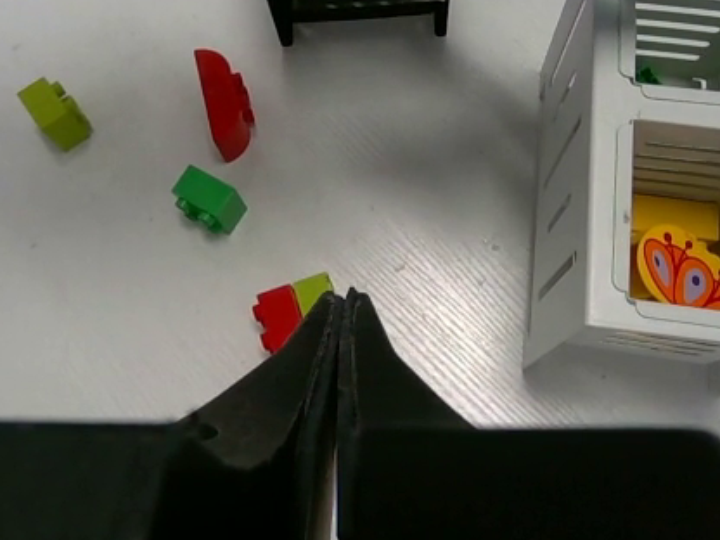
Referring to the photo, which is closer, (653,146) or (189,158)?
(653,146)

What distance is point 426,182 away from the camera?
405 millimetres

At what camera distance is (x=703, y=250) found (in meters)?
0.306

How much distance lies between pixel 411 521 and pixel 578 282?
0.244 metres

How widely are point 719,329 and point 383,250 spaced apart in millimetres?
195

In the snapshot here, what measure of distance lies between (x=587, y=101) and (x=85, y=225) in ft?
0.972

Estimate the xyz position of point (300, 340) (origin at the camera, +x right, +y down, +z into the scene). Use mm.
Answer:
(-10, 11, 112)

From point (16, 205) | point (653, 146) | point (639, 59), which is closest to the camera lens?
point (653, 146)

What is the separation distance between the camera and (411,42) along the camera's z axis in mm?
432

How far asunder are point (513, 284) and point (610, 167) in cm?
13.3

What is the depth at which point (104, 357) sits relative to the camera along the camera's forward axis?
1.275 ft

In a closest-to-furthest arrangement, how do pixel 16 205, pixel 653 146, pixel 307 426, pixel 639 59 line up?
pixel 307 426, pixel 653 146, pixel 639 59, pixel 16 205

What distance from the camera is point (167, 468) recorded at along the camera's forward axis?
37 millimetres

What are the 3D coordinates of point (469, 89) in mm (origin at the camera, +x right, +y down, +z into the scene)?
(69, -114, 419)

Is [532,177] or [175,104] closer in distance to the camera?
[532,177]

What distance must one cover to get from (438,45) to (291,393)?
380 mm

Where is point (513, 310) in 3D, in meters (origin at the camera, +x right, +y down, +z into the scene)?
(0.086, 0.023, 0.380)

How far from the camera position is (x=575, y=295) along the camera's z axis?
10.47 inches

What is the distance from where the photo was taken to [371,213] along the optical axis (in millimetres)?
401

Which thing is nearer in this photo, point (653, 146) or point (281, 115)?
point (653, 146)

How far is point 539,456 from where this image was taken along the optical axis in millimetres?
33

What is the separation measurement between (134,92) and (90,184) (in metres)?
0.067

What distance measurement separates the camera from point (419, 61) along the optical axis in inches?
16.82
